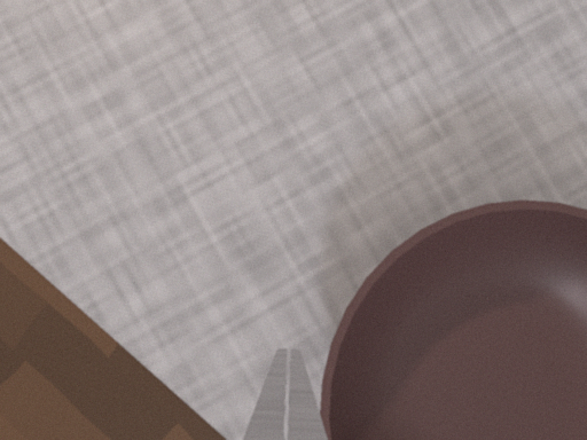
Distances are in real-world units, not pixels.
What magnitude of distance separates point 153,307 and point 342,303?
7.4cm

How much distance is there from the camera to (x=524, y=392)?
0.595ft

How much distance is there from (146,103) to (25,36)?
0.181 feet

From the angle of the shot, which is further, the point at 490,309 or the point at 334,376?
the point at 490,309

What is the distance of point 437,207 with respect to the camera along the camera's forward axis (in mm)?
189

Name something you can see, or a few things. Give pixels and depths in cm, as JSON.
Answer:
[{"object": "bowl", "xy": [468, 332], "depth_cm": 18.2}]

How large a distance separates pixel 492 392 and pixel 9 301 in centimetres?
18.9

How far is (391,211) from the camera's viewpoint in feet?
0.618

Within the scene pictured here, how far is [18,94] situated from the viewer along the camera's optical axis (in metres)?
0.186

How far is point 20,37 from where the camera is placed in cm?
18.8

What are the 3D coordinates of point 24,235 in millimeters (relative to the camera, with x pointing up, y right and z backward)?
(-6, -104, -183)

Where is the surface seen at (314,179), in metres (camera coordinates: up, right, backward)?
(0.016, 0.008, -0.188)

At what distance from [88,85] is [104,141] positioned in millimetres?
24

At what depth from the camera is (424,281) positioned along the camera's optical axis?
0.176m

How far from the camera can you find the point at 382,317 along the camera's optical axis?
17.2 cm

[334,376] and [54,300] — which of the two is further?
[54,300]

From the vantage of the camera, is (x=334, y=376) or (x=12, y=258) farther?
(x=12, y=258)

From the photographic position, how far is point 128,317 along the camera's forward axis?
182 mm
